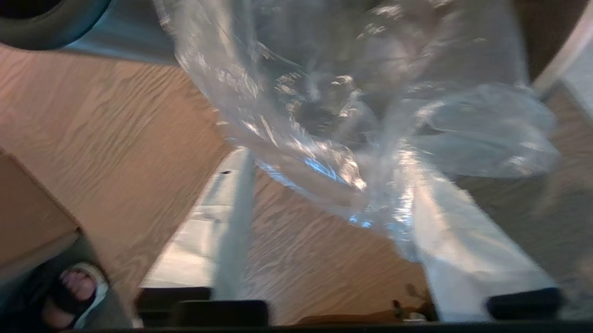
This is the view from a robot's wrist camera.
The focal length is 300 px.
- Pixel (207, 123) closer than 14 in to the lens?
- no
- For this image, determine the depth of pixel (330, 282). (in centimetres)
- ~57.5 cm
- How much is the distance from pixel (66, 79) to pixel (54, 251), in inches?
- ~14.5 in
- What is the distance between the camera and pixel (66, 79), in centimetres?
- ~59.2 cm
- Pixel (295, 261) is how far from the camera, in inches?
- ~22.9 in
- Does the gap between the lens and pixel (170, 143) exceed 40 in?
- no
